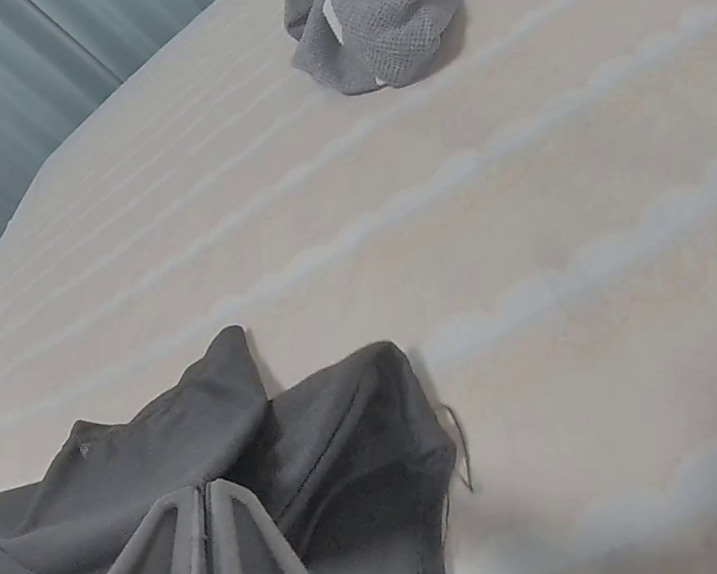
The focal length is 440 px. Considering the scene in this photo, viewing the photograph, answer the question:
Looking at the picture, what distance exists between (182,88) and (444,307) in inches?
24.58

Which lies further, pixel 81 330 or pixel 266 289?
pixel 81 330

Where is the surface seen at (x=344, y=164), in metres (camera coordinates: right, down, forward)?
(-0.007, -0.073, 0.263)

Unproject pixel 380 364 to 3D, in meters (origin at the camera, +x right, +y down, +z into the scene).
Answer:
(0.008, 0.027, 0.159)

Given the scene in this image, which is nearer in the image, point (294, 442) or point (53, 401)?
point (294, 442)

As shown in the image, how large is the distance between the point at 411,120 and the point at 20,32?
65.49 inches

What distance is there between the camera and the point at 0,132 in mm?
1367

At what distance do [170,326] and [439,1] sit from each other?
0.27 metres

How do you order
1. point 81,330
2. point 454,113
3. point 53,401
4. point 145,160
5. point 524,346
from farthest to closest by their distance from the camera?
point 145,160
point 81,330
point 53,401
point 454,113
point 524,346

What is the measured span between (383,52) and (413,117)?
4.7 centimetres

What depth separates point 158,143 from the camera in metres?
0.52

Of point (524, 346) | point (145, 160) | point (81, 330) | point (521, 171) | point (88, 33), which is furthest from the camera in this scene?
point (88, 33)

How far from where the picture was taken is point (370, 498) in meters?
0.14

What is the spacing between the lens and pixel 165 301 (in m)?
0.28

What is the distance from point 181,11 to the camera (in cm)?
119.9

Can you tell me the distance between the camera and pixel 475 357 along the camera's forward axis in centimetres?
16.2

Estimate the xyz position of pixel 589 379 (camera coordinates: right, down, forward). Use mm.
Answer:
(73, 28, 139)

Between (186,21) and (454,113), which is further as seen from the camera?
(186,21)

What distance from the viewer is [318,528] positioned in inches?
5.57

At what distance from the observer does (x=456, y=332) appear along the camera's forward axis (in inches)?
6.71

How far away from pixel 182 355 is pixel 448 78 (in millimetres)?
227

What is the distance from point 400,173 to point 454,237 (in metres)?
0.06

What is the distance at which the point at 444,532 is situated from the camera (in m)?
0.13
